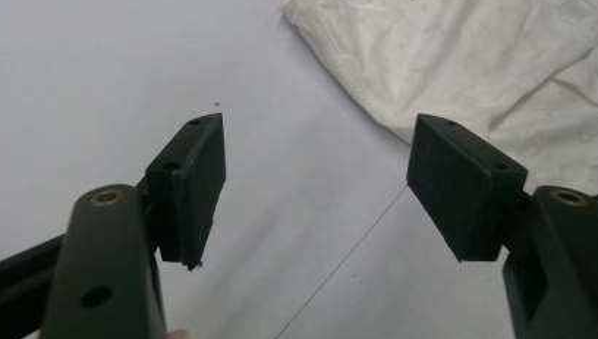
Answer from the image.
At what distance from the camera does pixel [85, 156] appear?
16.4 centimetres.
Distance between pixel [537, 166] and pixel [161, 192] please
19.0 centimetres.
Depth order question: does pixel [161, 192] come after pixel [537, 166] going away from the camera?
No.
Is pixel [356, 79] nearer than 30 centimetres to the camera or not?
Yes.
